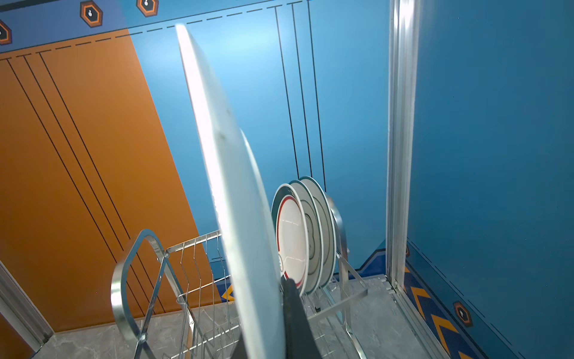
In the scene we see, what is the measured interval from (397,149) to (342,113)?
16.7 centimetres

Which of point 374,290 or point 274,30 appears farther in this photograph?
point 374,290

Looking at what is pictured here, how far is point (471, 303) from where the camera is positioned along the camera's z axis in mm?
403

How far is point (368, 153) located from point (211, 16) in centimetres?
48.5

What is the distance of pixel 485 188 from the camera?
1.105ft

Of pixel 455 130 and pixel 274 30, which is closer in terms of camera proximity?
pixel 455 130

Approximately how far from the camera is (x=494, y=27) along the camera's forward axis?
0.933 feet

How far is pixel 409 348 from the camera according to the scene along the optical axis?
479 millimetres

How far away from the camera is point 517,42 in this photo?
26.2 centimetres

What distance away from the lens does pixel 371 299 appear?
60.3 centimetres

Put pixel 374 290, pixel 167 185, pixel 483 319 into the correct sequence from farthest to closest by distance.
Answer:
1. pixel 374 290
2. pixel 167 185
3. pixel 483 319

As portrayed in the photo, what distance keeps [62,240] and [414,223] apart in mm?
1011

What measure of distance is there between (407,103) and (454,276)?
0.374 m

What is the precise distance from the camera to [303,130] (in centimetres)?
52.4

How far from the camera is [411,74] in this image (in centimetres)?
45.1

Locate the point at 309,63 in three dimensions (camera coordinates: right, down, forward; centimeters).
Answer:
(6.7, -24.6, 47.4)

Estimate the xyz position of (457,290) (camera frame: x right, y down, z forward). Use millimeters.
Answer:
(382, 232, 435)
